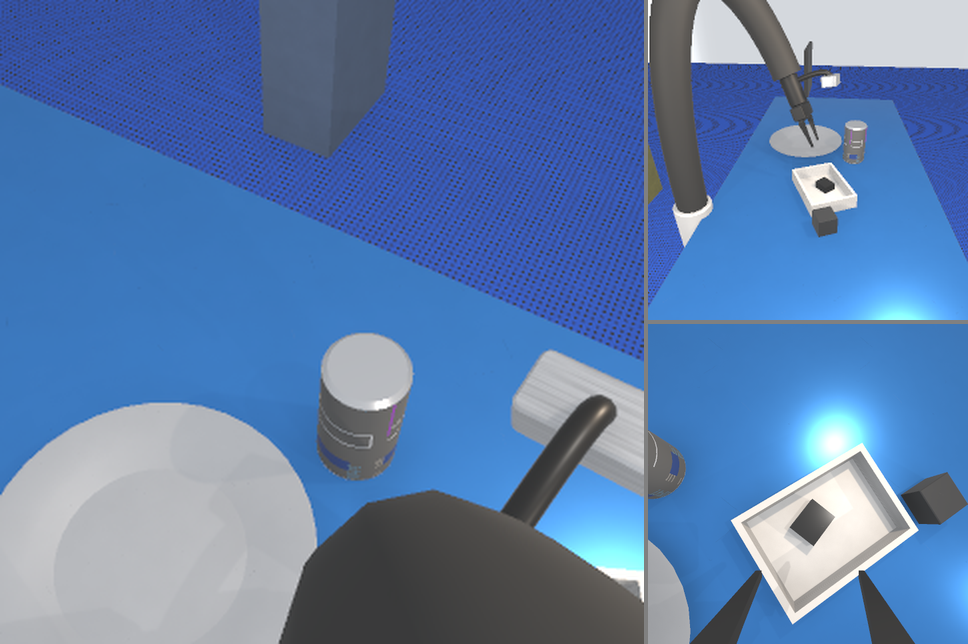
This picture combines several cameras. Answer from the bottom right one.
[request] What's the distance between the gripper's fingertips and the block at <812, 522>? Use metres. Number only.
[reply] 0.111
